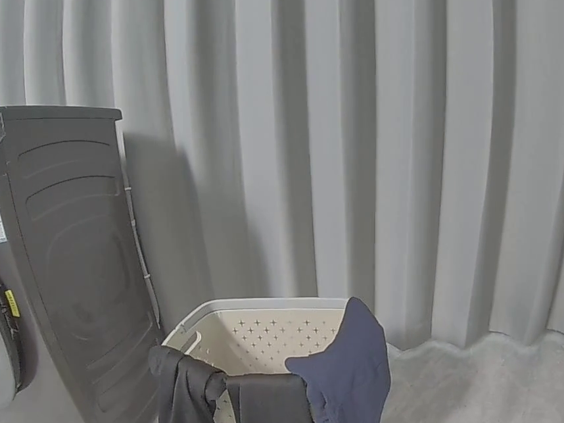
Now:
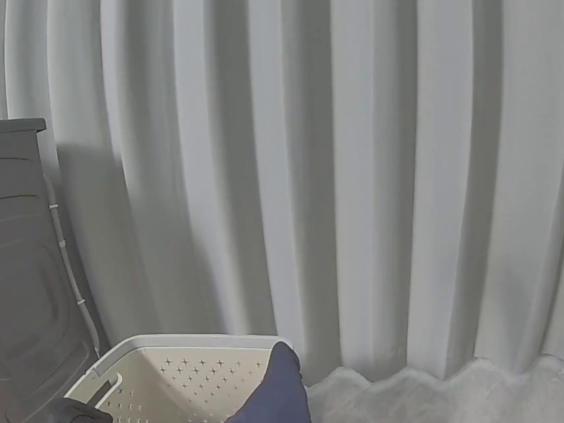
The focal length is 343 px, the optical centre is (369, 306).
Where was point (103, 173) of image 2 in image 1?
[166, 163]
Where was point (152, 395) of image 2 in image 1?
[223, 354]
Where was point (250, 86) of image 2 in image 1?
[306, 93]
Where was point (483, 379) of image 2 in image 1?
[498, 349]
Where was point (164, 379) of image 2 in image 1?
[235, 340]
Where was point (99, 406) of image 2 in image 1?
[188, 355]
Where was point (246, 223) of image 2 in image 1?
[300, 211]
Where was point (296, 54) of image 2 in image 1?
[350, 69]
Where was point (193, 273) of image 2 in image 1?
[247, 254]
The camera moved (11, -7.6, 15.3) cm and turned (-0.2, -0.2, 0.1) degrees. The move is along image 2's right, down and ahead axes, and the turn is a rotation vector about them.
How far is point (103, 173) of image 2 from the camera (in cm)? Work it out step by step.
Match in image 1: (166, 163)
Lens distortion: too large to triangulate
Estimated depth ~ 75.2 cm
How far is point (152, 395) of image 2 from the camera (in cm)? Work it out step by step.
Match in image 1: (223, 354)
Lens distortion: too large to triangulate
Estimated depth ~ 65.1 cm
